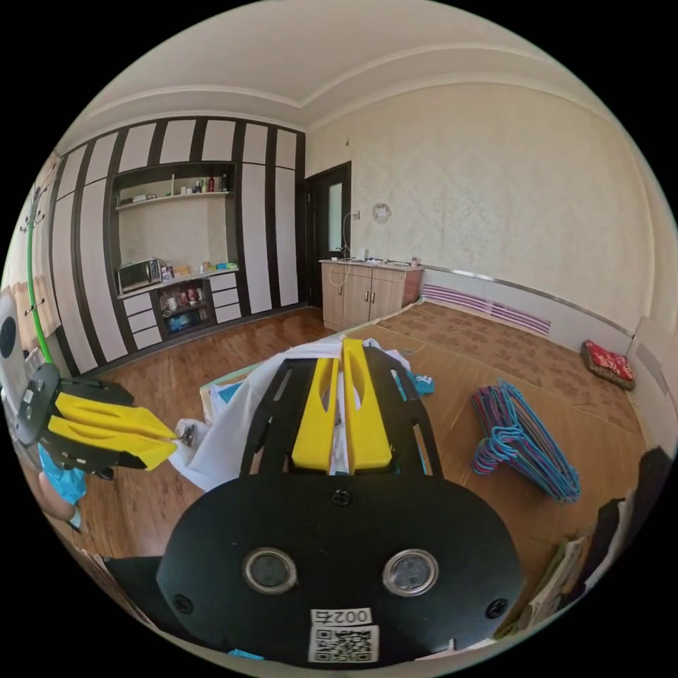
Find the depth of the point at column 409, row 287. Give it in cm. 223.7 centimeters.
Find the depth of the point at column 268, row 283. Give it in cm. 365.4 centimeters.
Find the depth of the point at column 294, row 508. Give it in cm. 4.0 centimeters.
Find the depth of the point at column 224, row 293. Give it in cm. 312.1 centimeters.
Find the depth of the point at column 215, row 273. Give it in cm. 287.3 centimeters.
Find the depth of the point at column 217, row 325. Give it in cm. 320.6 centimeters.
